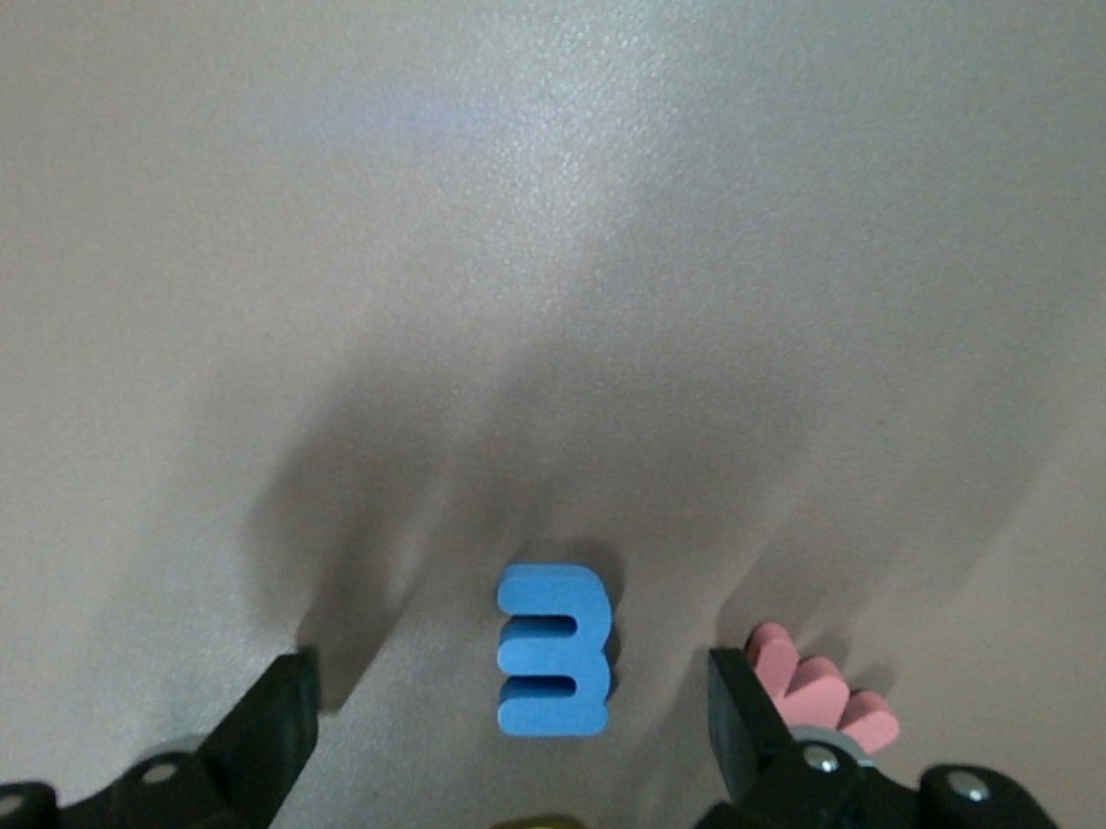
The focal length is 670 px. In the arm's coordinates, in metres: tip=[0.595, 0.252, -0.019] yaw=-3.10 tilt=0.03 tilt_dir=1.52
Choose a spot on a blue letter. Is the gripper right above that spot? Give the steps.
Blue letter: at (557, 651)
Going straight down, the gripper lands at: (512, 660)
Offset right in the picture ≈ 0.012 m
Offset up in the picture ≈ 0.013 m
Picture right, in the arm's axes = (cos(yaw), sin(yaw)) = (cos(-3.10), sin(-3.10)) = (-0.999, -0.042)
Picture up, in the arm's axes = (-sin(yaw), cos(yaw)) = (0.042, -0.999)
Move = offset right * picture right + offset up * picture up = 0.012 * (-0.999, -0.042) + 0.013 * (0.042, -0.999) = (-0.011, -0.013) m
Goal = tip + move = (0.595, 0.252) + (-0.011, -0.013) = (0.584, 0.239) m
Distance to move = sqrt((-0.011)^2 + (-0.013)^2) = 0.017 m
Lined up (within 0.02 m)? 0.017 < 0.02, so yes
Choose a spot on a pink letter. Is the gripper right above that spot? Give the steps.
Pink letter: at (813, 689)
Going straight down, the gripper lands at: (512, 660)
Offset right in the picture ≈ 0.066 m
Offset up in the picture ≈ 0.003 m
Picture right, in the arm's axes = (cos(yaw), sin(yaw)) = (cos(-3.10), sin(-3.10)) = (-0.999, -0.042)
Picture up, in the arm's axes = (-sin(yaw), cos(yaw)) = (0.042, -0.999)
Move = offset right * picture right + offset up * picture up = 0.066 * (-0.999, -0.042) + 0.003 * (0.042, -0.999) = (-0.066, -0.006) m
Goal = tip + move = (0.595, 0.252) + (-0.066, -0.006) = (0.529, 0.246) m
Distance to move = sqrt((-0.066)^2 + (-0.006)^2) = 0.066 m
Lined up (within 0.02 m)? 0.066 >= 0.02, so no
